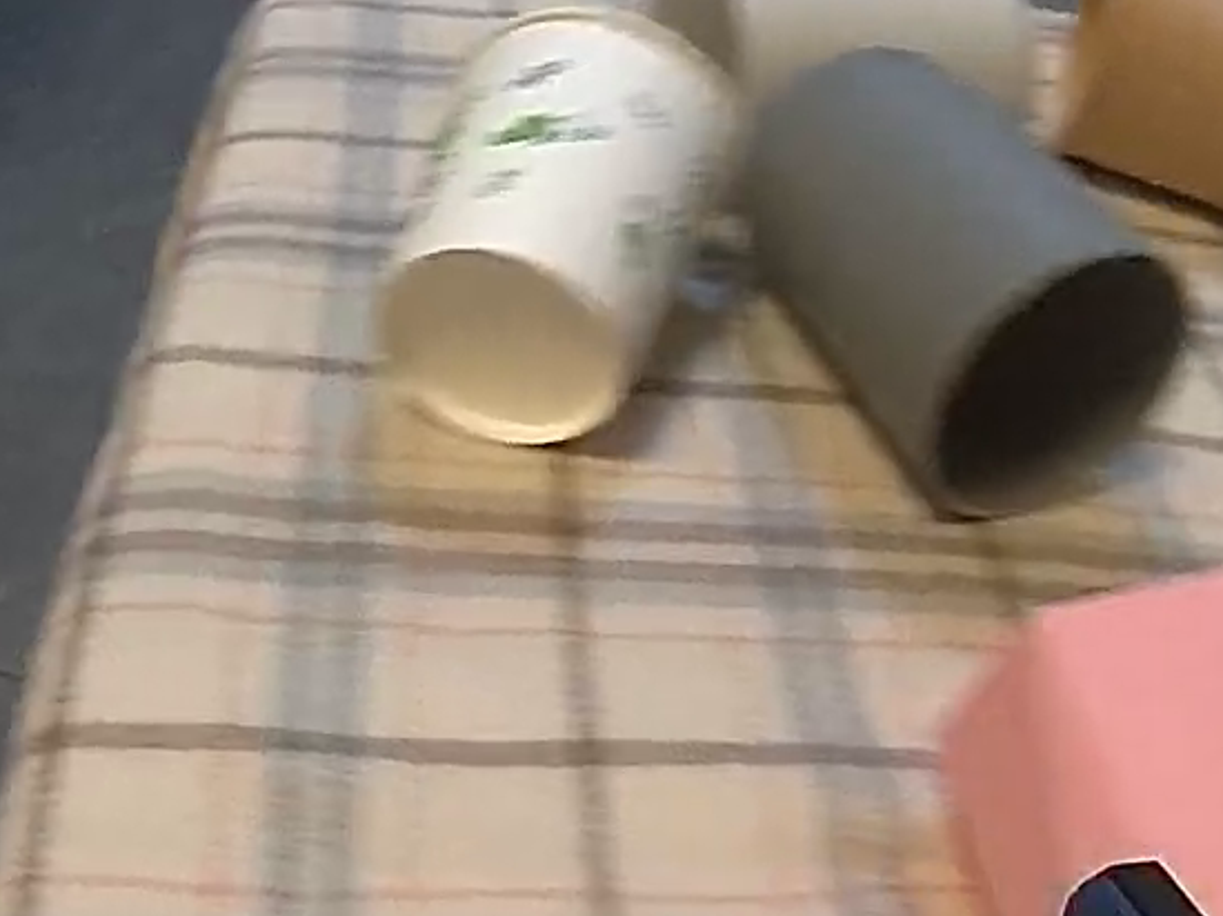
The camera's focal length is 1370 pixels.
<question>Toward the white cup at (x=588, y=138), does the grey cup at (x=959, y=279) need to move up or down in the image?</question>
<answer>Up.</answer>
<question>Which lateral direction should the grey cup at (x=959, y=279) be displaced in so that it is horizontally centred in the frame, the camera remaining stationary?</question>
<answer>Left.</answer>
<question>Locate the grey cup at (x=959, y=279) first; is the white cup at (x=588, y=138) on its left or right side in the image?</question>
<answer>Left.</answer>
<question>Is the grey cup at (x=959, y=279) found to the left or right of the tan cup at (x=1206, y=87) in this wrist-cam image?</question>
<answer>Left.</answer>
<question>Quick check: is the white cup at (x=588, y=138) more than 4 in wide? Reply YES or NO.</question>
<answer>NO.</answer>
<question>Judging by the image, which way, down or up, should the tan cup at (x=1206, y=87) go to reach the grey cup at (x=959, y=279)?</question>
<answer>Down.</answer>
